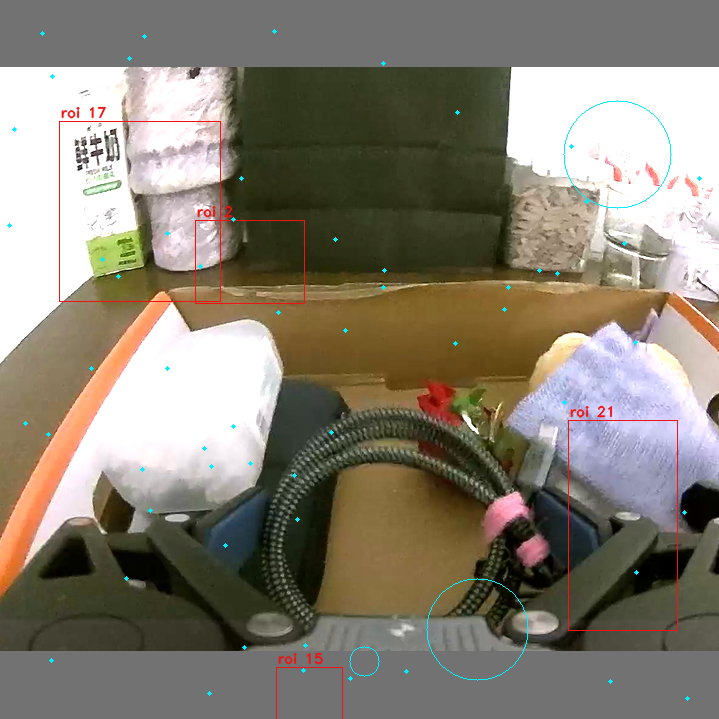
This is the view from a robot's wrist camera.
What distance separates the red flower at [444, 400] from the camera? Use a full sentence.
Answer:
From the viewpoint of this photo, the red flower at [444, 400] is 210 millimetres away.
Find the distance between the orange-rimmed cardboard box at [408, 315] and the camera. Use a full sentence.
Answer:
Measured from the camera, the orange-rimmed cardboard box at [408, 315] is 264 millimetres away.
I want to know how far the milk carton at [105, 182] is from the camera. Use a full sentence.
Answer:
The camera is separated from the milk carton at [105, 182] by 436 millimetres.
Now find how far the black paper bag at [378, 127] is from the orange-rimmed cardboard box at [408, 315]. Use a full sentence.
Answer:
The Euclidean distance from the orange-rimmed cardboard box at [408, 315] to the black paper bag at [378, 127] measures 226 millimetres.
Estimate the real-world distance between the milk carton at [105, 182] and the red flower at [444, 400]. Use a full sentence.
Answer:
From the milk carton at [105, 182] to the red flower at [444, 400] it is 464 millimetres.
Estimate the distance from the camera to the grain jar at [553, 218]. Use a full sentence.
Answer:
The estimated depth of the grain jar at [553, 218] from the camera is 420 millimetres.
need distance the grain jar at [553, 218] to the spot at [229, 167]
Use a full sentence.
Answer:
Taking depth into account, the grain jar at [553, 218] and the spot at [229, 167] are 340 millimetres apart.
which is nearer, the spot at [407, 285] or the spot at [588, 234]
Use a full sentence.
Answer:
Checking the spot at [407, 285] against the spot at [588, 234], the one with less depth is the spot at [407, 285].
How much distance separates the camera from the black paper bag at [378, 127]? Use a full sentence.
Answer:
The distance from the camera to the black paper bag at [378, 127] comes out to 385 millimetres.
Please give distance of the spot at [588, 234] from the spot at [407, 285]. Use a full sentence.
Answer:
Measured point to point, the spot at [588, 234] and the spot at [407, 285] are 291 millimetres apart.
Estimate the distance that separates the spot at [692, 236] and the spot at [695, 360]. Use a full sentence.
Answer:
Measured in 3D, the distance from the spot at [692, 236] to the spot at [695, 360] is 314 millimetres.
